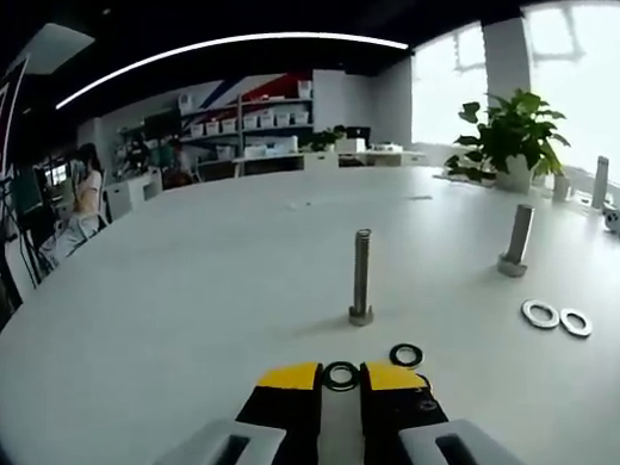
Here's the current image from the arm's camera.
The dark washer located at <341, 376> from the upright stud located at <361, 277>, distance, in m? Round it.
Just about 0.05 metres.
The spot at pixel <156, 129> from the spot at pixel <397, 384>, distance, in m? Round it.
Just about 4.25 metres.
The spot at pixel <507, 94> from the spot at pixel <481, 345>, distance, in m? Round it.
Just about 3.22 metres.
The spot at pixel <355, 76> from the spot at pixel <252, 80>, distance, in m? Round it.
Just about 2.14 metres.
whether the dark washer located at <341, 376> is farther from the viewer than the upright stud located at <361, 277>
no
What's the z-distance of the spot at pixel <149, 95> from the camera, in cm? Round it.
About 391 centimetres.
